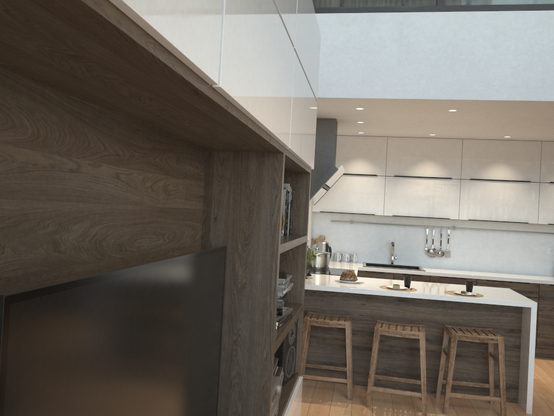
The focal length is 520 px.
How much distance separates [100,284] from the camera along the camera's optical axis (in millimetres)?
1021

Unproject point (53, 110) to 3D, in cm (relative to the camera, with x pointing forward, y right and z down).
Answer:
(107, -46, -20)

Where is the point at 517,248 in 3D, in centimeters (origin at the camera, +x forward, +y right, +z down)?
(634, 289, 48)

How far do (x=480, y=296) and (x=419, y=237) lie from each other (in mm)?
2323

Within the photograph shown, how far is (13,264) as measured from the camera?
97 cm

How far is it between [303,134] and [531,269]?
4946mm

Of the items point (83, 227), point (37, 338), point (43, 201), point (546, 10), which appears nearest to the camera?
point (37, 338)

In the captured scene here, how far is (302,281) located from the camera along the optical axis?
3.02 meters

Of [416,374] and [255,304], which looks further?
[416,374]

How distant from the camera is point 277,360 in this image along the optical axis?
8.81 feet

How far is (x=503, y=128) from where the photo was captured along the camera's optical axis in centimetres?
537

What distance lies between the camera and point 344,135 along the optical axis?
638 centimetres

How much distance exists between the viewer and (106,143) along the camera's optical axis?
129cm

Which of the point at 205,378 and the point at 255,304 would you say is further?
the point at 255,304

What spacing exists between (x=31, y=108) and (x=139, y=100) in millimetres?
225

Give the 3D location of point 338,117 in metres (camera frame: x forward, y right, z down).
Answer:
(5.18, 0.61, -0.90)

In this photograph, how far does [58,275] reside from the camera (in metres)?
1.12

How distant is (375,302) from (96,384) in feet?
12.0

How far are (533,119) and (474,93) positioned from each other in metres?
1.02

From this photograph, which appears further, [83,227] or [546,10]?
[546,10]

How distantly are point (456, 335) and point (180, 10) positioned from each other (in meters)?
3.69

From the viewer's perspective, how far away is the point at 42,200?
1047 millimetres

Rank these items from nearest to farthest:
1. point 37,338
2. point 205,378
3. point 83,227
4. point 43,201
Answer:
point 37,338 < point 43,201 < point 83,227 < point 205,378
